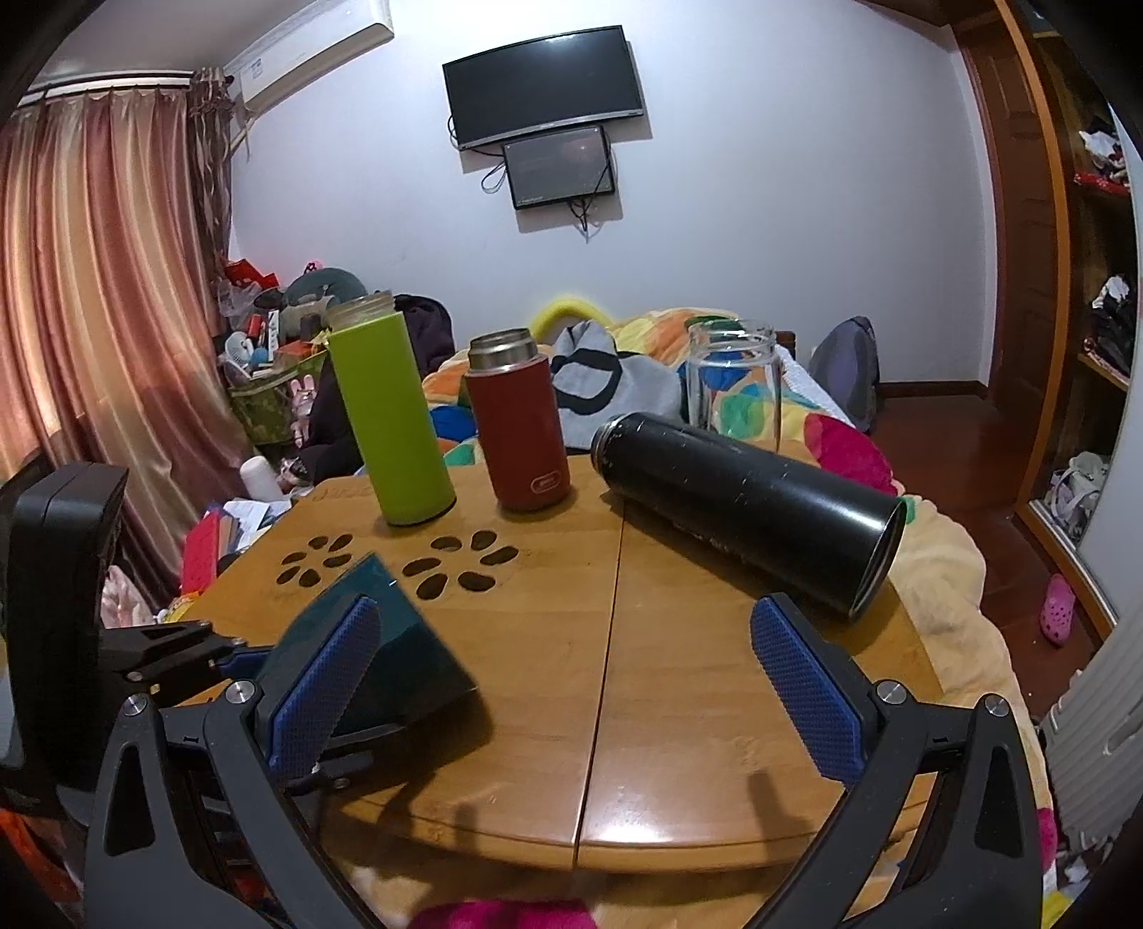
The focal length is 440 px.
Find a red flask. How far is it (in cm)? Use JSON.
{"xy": [509, 375], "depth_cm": 28.2}
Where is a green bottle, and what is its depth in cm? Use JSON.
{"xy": [371, 349], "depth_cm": 28.2}
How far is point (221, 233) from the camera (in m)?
1.487
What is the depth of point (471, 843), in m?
0.118
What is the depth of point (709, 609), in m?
0.211
